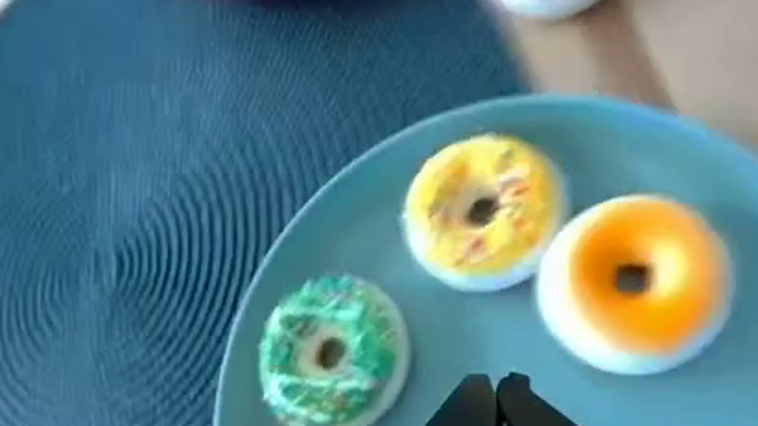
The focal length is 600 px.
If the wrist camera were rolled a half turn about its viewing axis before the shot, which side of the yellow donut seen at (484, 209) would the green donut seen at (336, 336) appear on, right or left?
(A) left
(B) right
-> B
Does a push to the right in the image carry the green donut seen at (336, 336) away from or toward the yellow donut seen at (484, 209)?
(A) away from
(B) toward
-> B
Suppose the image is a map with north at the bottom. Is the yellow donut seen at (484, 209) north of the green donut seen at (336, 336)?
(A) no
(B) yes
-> A
